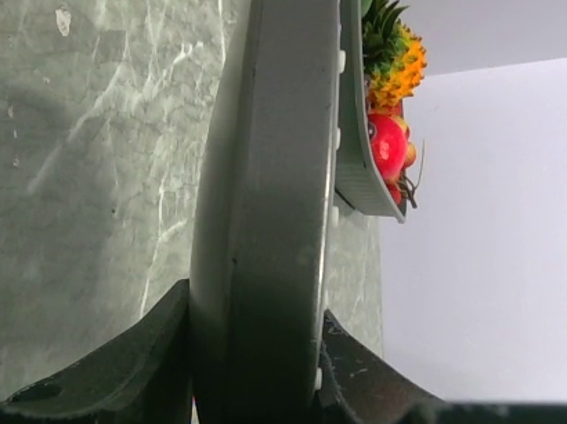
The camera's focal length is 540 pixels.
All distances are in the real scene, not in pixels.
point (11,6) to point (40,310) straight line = 10.2 centimeters
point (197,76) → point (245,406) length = 25.8 centimeters
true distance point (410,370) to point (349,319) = 33.3 centimeters
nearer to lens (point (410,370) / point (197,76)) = point (197,76)
